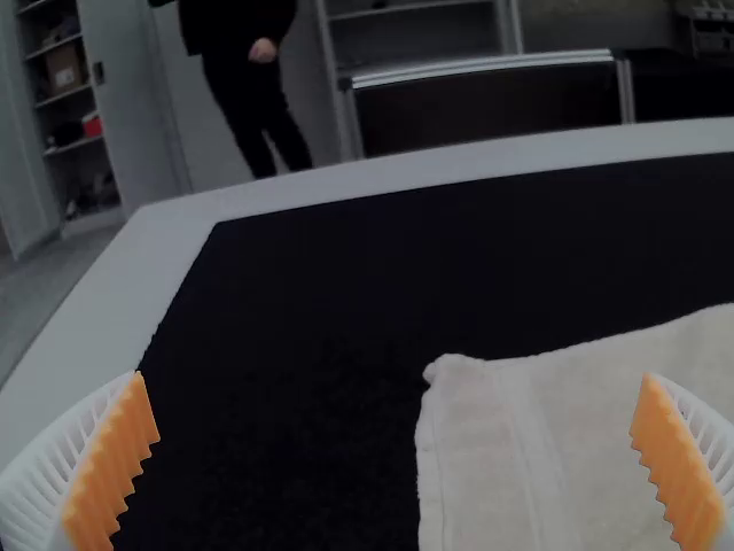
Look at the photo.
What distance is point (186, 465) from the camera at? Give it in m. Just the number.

0.41

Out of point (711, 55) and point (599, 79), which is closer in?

point (599, 79)

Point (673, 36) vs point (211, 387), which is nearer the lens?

point (211, 387)

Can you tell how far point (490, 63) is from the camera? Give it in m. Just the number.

1.57

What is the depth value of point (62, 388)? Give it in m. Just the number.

0.53

